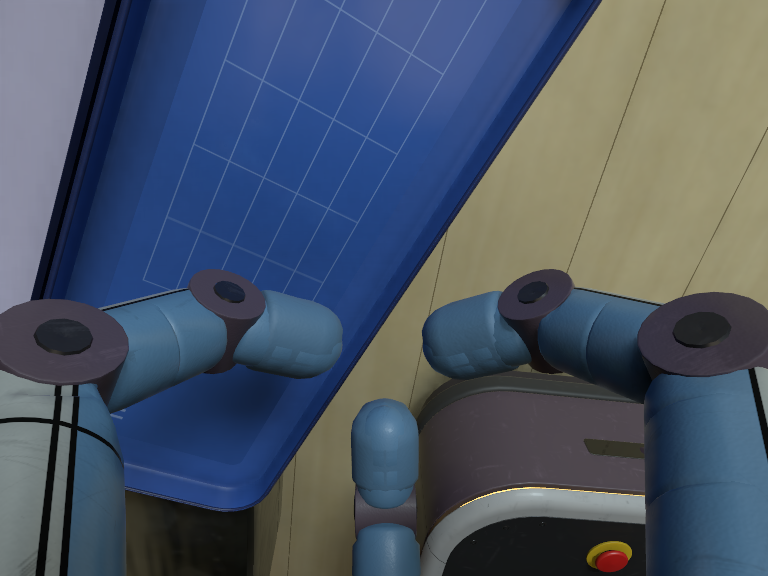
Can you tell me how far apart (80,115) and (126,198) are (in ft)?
0.080

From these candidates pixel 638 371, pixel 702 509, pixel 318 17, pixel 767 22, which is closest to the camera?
pixel 702 509

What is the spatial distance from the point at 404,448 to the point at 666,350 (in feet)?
0.232

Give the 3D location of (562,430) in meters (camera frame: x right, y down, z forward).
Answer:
(0.208, 0.166, 0.567)

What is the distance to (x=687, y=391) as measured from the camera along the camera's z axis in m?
0.065

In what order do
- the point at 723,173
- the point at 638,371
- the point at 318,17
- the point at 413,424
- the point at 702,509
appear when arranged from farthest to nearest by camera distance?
the point at 723,173
the point at 413,424
the point at 318,17
the point at 638,371
the point at 702,509

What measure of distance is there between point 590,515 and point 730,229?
39.5cm

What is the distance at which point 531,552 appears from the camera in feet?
1.692

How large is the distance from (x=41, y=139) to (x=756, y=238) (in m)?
0.744

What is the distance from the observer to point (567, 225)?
60.2cm

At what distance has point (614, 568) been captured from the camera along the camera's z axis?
20.28 inches

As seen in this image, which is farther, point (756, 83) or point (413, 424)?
point (756, 83)

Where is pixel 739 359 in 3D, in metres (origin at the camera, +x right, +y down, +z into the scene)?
(0.047, 0.010, 0.065)

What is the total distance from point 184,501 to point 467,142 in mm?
157

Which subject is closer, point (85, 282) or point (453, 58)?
point (453, 58)

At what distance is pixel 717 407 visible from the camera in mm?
61

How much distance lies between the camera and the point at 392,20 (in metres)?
0.109

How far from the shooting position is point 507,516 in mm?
487

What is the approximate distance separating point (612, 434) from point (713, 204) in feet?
0.999

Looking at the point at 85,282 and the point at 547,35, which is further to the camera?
the point at 85,282

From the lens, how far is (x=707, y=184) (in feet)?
1.900

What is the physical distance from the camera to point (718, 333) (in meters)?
0.069

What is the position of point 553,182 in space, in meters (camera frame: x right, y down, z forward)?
(0.200, -0.125, 0.575)
